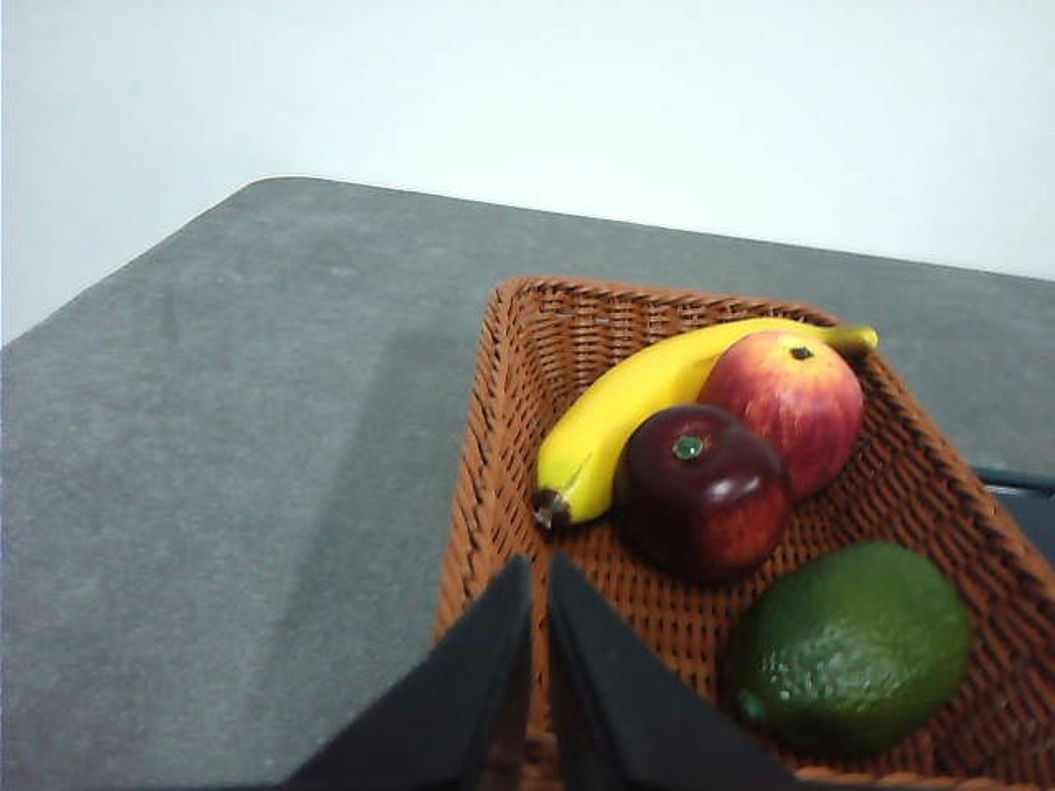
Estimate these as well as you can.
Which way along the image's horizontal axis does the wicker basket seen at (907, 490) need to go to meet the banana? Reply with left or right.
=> Left
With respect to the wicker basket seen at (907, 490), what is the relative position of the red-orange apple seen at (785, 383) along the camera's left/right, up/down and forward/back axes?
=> 0.047 m left, then 0.044 m up, then 0.007 m forward
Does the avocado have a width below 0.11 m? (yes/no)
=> Yes
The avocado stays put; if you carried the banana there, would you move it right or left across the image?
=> Right
